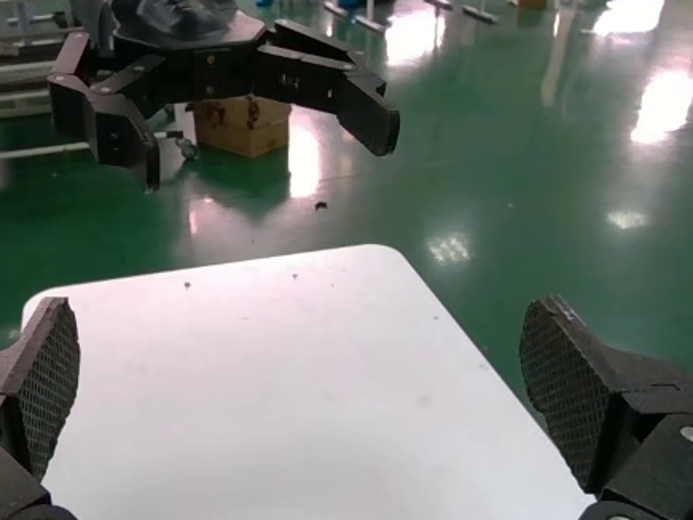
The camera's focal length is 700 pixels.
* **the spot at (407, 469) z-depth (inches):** 26.7
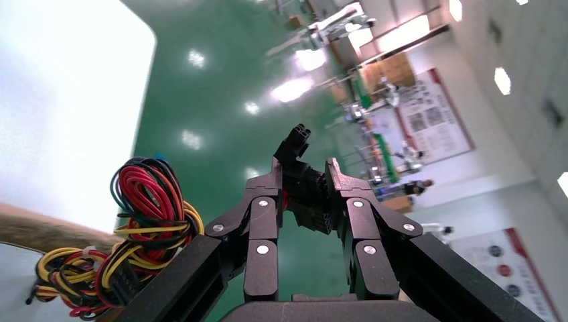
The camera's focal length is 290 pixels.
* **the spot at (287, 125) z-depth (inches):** 130.6
